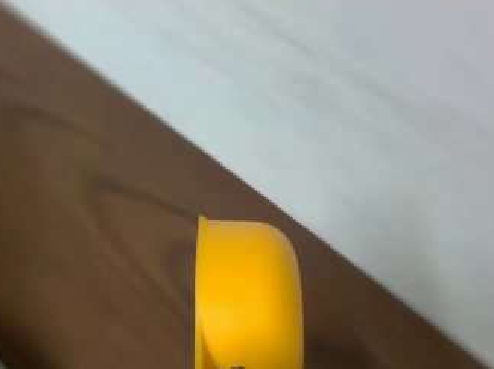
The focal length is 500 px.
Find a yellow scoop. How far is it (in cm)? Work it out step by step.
Pixel: (248, 280)
Edges: (194, 317), (301, 319)
Apparent size = √((301 - 194)² + (319 - 317)²) = 107 px
Physical size ≈ 2.9 cm
Distance from the camera = focal length · physical size / apparent size = 500 · 2.9 / 107 = 13.6 cm
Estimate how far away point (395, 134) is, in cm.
33.5
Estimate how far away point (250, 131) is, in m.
0.414
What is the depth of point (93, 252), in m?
0.382
